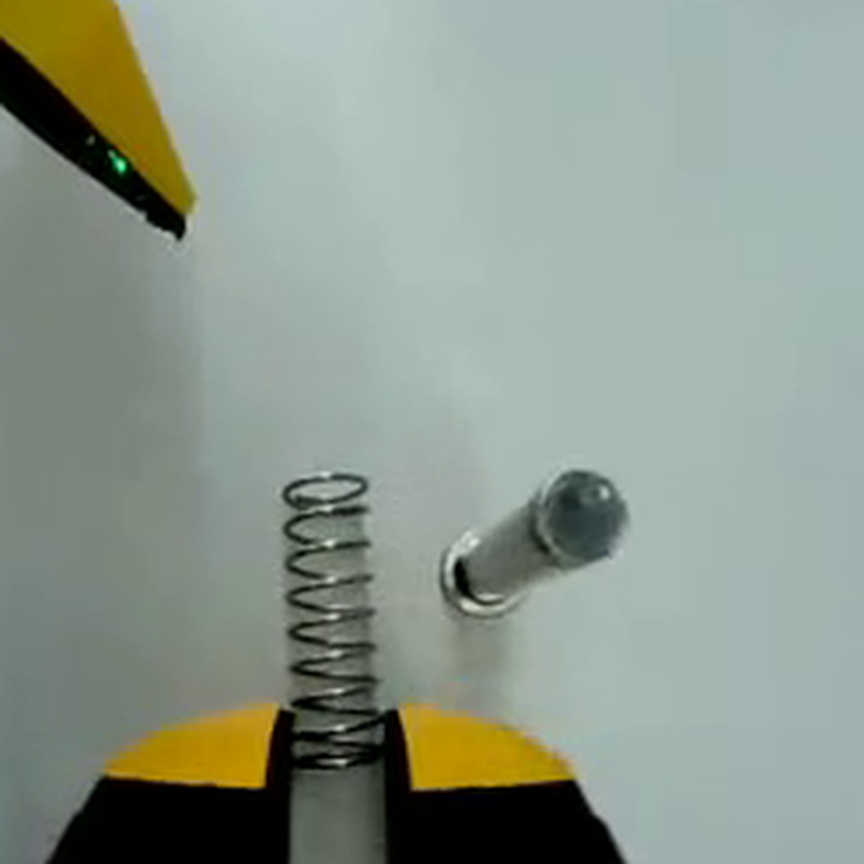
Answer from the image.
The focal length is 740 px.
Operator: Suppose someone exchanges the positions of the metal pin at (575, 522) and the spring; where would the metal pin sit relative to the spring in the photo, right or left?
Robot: left
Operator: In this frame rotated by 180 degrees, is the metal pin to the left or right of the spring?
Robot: left
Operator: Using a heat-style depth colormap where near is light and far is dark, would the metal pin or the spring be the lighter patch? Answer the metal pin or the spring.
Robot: the metal pin
